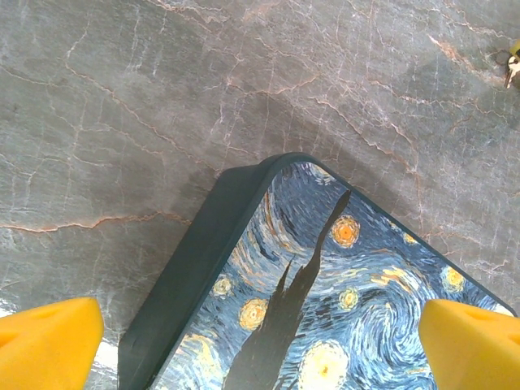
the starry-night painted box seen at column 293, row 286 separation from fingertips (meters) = 0.03
